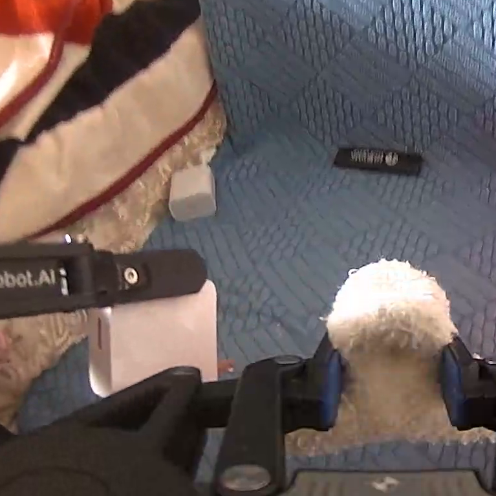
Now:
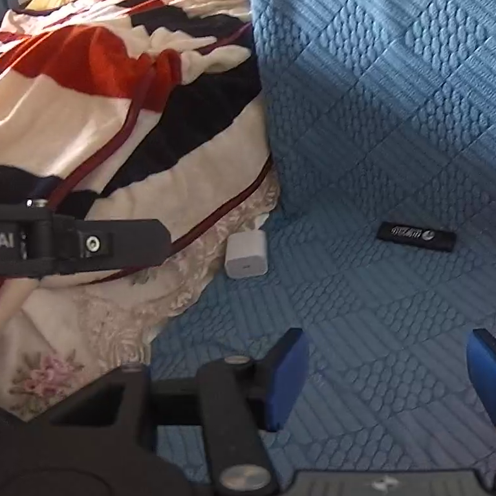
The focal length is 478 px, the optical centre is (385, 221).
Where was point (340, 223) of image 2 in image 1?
[294, 152]
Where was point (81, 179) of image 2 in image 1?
[2, 126]
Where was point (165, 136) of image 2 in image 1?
[93, 70]
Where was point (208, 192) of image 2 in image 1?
[145, 127]
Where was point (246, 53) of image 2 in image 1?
out of view
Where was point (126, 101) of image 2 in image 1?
[50, 36]
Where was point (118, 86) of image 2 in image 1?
[41, 21]
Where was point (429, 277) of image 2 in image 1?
[395, 205]
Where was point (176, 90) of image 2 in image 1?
[106, 20]
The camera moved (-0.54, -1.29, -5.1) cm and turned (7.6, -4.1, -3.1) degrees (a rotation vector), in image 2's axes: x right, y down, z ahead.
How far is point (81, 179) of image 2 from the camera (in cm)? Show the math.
In image 1: (2, 126)
Lens distortion: too large to triangulate
Estimated depth ~ 34.1 cm
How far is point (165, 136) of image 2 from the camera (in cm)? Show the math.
In image 1: (93, 70)
Lens distortion: too large to triangulate
Estimated depth ~ 43.1 cm
